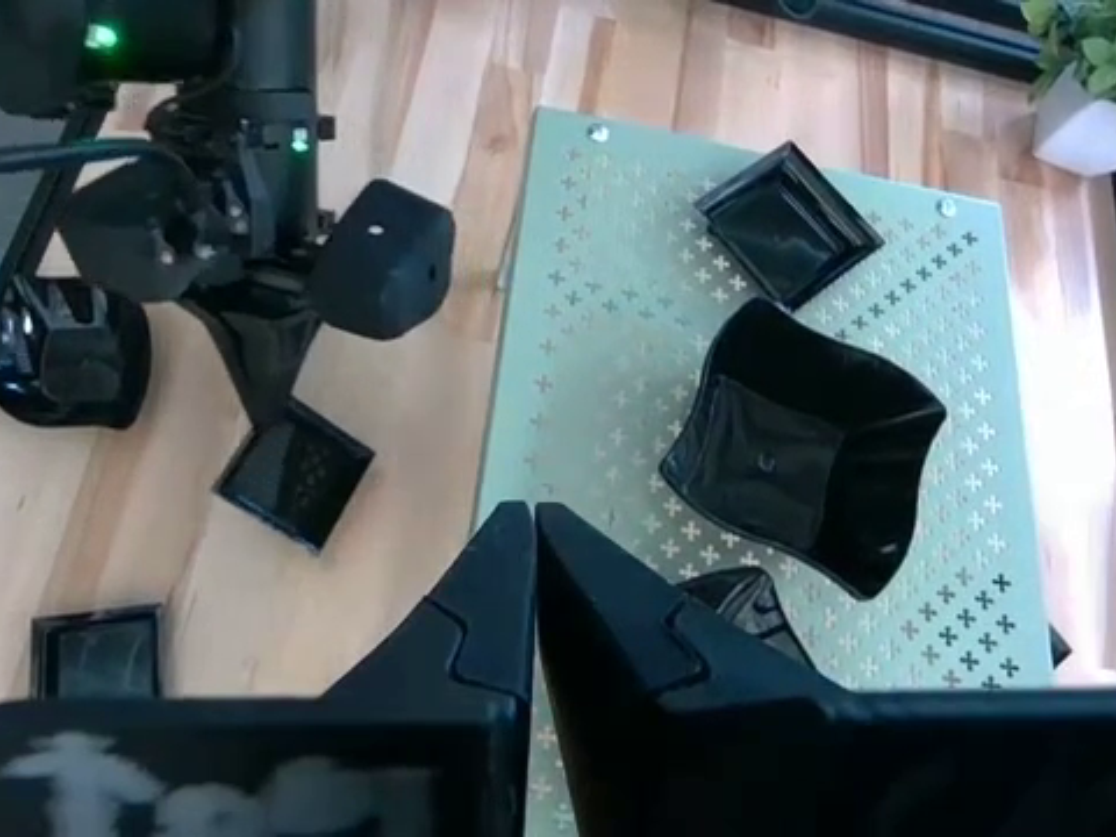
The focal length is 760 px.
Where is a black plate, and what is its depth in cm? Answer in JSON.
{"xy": [789, 229], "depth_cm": 32.5}
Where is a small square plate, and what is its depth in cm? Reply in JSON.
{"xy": [96, 649], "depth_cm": 37.5}
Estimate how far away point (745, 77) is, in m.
0.56
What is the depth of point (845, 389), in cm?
28.7
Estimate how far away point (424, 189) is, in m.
0.50
